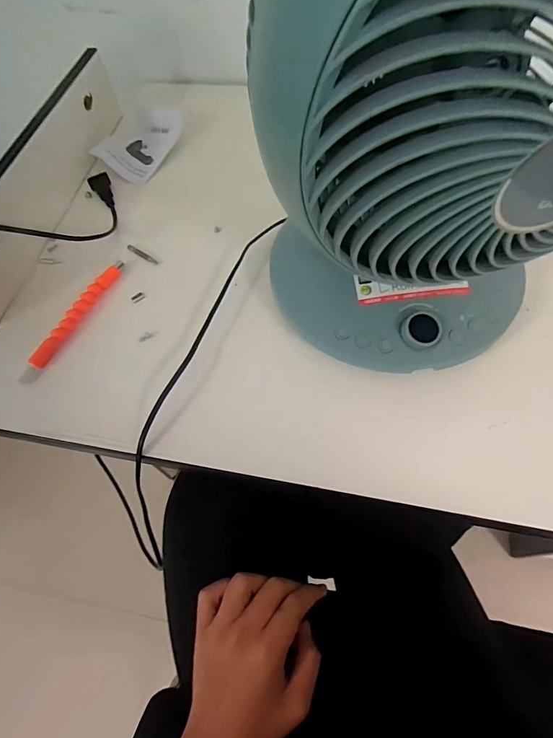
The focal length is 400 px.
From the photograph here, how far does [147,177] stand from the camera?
535 mm

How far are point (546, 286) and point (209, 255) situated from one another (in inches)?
14.36

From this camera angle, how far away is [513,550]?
37.21 inches

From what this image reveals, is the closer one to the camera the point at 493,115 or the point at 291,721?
the point at 493,115

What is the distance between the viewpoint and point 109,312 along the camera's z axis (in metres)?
0.436

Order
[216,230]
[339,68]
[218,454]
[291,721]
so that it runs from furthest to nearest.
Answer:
[216,230], [218,454], [291,721], [339,68]

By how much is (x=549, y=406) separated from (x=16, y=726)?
2.065 m

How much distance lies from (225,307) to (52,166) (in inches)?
14.09

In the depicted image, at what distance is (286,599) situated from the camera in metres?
0.353

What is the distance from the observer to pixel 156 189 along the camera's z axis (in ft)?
1.720

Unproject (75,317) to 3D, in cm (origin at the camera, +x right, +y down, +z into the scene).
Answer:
(-22.1, -5.7, 43.6)

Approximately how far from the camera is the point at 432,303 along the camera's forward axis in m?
0.366

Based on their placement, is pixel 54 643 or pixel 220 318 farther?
pixel 54 643

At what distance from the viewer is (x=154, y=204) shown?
1.688 feet

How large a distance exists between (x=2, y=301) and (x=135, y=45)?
485 millimetres

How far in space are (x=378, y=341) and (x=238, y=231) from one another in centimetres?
23.8

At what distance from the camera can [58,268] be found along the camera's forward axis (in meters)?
0.462

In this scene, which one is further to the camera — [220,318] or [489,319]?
[220,318]

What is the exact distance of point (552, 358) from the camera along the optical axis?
1.286 ft

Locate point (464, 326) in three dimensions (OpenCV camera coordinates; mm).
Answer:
(165, -38, 361)

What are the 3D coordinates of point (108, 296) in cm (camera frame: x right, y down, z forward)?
(-19.0, -8.2, 45.0)

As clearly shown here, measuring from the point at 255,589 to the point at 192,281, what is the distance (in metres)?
0.318

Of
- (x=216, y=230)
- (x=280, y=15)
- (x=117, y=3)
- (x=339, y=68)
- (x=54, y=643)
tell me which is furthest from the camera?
(x=54, y=643)
